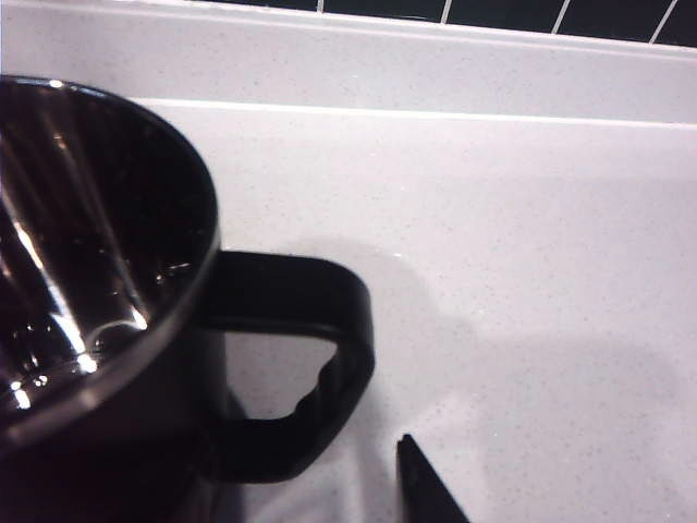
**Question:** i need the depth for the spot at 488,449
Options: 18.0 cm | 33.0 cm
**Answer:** 18.0 cm

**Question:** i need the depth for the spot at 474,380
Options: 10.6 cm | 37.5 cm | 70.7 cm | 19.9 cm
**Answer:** 19.9 cm

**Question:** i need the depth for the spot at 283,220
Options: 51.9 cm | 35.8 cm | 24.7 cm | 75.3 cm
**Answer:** 24.7 cm

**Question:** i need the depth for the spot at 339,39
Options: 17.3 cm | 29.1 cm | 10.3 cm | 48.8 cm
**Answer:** 29.1 cm

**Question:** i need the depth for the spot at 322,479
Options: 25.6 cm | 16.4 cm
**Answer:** 16.4 cm

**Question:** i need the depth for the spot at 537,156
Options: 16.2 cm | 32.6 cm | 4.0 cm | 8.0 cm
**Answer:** 32.6 cm

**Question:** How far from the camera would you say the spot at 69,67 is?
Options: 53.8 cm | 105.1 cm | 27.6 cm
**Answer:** 27.6 cm

